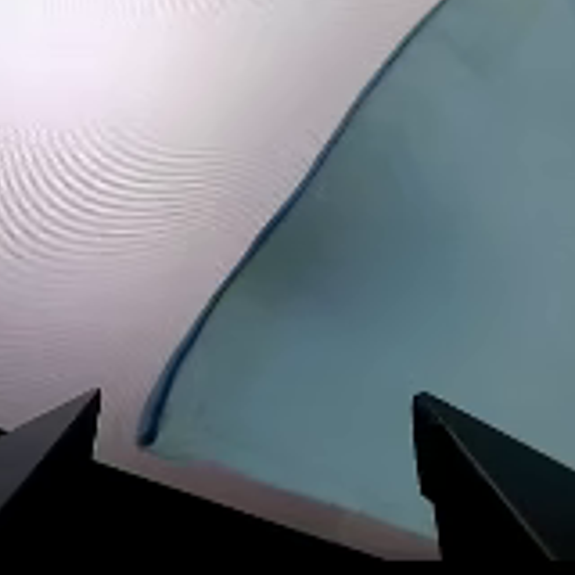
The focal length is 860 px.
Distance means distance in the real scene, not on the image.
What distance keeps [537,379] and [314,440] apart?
7.2 centimetres

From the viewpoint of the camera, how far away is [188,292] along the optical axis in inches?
9.14

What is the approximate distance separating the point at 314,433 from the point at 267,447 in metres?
0.014

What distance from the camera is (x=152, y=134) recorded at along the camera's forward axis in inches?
8.18

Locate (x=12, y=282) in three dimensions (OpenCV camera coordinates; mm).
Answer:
(-68, -1, 212)

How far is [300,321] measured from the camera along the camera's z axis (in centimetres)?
24.2

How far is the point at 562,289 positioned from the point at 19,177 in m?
0.162

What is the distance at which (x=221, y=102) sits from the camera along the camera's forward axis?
0.689 feet

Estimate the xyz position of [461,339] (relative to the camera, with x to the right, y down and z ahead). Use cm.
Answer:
(5.1, 1.5, 25.7)

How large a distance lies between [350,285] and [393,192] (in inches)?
1.12

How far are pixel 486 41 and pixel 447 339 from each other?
8.5cm

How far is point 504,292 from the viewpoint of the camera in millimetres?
259

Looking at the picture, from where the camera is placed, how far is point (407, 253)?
0.244m

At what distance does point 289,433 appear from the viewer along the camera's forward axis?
252 mm

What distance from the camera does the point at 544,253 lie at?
261mm

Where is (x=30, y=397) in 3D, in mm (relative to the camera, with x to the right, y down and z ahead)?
(-69, 29, 228)

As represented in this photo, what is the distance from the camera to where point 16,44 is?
185 mm

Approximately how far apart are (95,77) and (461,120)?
3.97 inches
